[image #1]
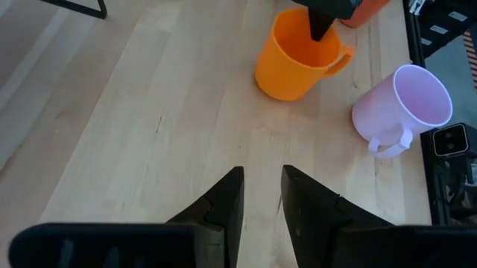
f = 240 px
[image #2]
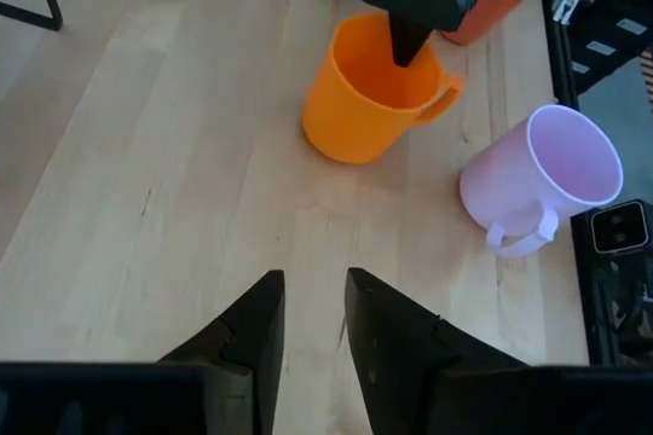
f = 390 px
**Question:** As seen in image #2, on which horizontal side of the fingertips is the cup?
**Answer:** right

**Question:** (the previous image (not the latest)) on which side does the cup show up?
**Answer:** right

